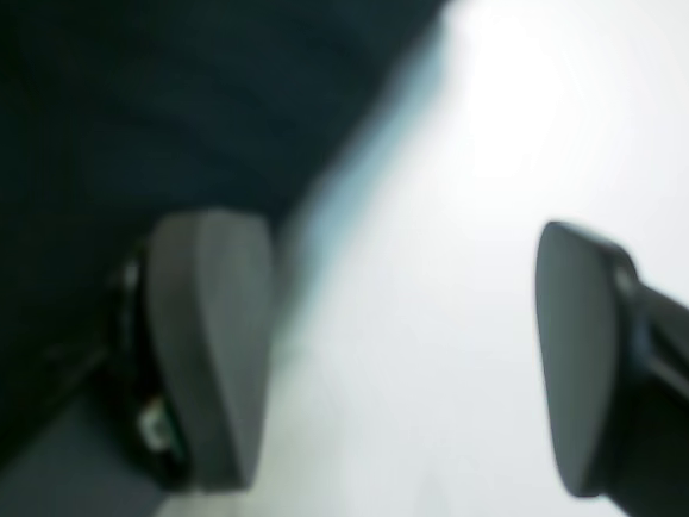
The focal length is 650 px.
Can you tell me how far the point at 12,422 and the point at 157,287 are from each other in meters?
0.022

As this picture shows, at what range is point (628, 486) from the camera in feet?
0.264

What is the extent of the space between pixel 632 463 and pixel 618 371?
0.014 metres

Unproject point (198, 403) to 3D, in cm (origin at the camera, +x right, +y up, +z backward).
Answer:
(-1.9, -1.9, -8.6)

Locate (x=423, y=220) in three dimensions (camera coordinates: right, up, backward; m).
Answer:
(0.023, 0.010, -0.187)

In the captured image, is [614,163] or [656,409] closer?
[656,409]

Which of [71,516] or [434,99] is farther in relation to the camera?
[434,99]

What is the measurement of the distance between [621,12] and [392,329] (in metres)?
0.123

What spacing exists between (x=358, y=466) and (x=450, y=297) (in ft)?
0.171

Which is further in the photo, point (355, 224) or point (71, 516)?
point (355, 224)

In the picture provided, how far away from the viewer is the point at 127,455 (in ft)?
0.275

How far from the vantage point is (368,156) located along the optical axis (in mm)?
193

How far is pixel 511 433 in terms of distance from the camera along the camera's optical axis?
16.5cm

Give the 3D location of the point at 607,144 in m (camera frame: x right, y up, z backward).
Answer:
(0.077, 0.033, -0.189)

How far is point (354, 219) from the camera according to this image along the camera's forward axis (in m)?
0.189

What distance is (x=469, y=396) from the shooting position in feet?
0.556

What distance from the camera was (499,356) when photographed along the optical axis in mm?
172

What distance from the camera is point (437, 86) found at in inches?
7.86

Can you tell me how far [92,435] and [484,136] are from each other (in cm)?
14.8

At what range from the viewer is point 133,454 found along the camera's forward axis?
0.085 meters
